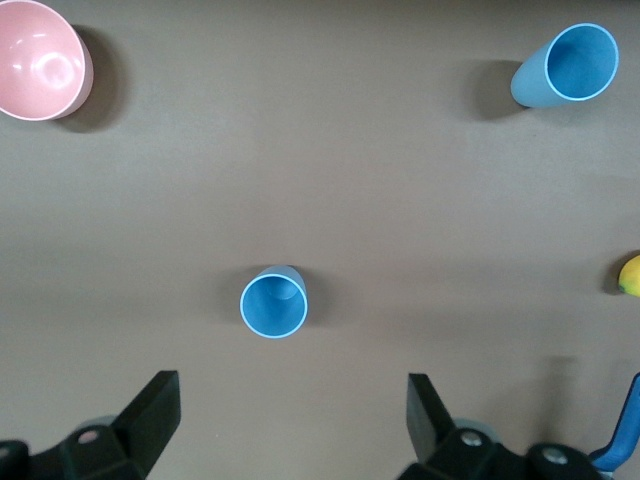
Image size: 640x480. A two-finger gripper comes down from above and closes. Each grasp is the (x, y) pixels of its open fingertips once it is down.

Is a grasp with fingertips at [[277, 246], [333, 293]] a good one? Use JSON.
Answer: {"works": false, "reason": "slips"}

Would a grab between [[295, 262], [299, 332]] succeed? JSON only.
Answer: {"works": true}

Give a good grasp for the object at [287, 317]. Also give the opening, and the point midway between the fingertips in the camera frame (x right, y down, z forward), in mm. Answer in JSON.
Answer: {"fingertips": [[253, 272], [312, 295]], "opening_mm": 90, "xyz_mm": [-56, 60, 545]}

